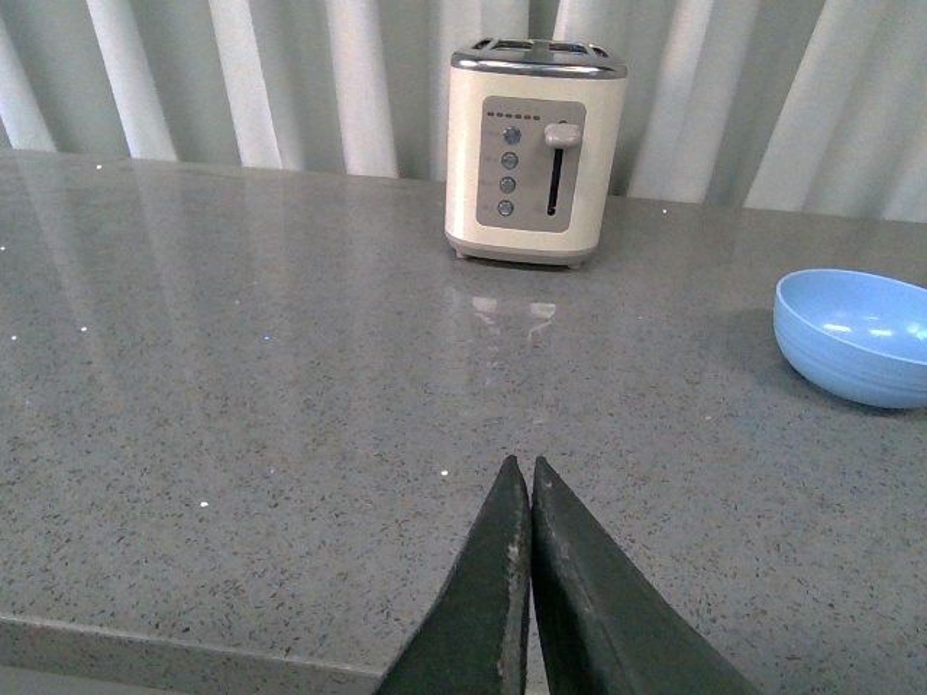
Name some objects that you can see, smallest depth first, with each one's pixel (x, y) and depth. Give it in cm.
- blue bowl: [861, 338]; 42.9 cm
- cream toaster: [532, 135]; 47.5 cm
- white curtain: [816, 106]; 68.6 cm

